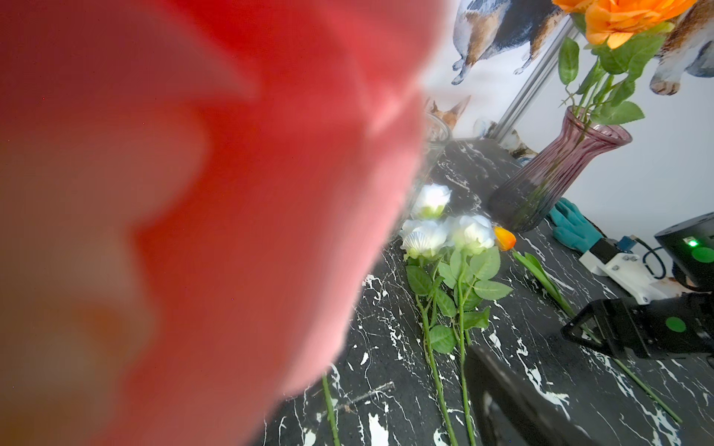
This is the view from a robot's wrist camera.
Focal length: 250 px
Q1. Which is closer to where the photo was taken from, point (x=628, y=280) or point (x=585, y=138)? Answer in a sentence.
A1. I'd say point (x=585, y=138).

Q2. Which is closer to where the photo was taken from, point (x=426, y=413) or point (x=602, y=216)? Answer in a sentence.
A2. I'd say point (x=426, y=413).

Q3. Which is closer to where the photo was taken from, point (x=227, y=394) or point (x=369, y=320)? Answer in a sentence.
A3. I'd say point (x=227, y=394).

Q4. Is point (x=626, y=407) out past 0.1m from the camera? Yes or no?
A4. yes

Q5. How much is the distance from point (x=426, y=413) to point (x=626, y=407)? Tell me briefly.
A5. roughly 0.299m

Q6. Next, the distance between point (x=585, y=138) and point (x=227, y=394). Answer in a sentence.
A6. The distance is about 0.533m.

